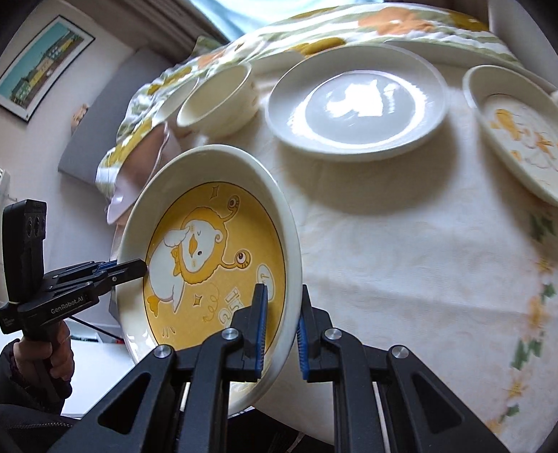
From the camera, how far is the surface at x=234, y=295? Maybe 13.2cm.
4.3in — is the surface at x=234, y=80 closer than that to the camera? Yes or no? no
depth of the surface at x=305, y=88 The depth is 22.6cm.
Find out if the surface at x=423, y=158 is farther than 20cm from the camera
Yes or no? no
